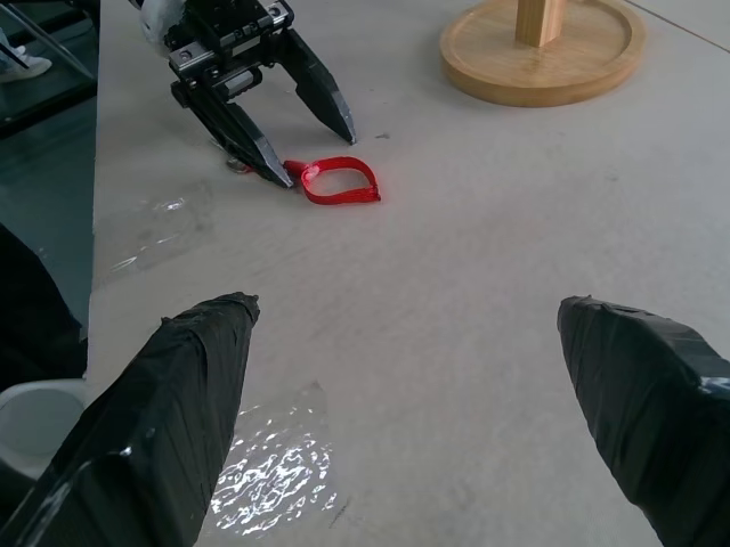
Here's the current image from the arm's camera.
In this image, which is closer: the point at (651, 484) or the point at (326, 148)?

point at (651, 484)

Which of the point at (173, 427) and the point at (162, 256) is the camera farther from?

point at (162, 256)

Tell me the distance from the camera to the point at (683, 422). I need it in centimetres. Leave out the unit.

6.2

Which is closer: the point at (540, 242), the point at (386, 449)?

point at (386, 449)

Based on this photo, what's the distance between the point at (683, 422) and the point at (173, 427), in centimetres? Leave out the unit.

7.1

